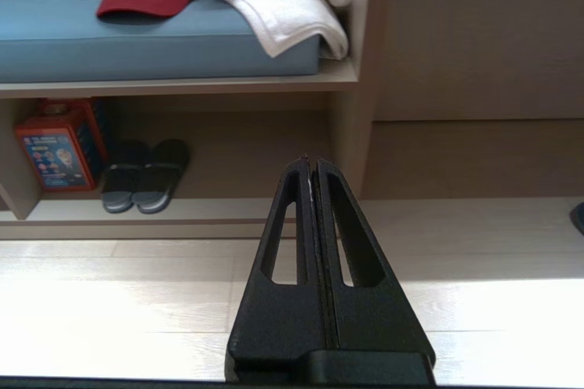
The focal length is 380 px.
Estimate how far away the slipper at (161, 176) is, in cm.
104.8
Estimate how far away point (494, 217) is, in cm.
100.9
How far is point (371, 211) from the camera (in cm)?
103.5
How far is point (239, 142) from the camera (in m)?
1.163
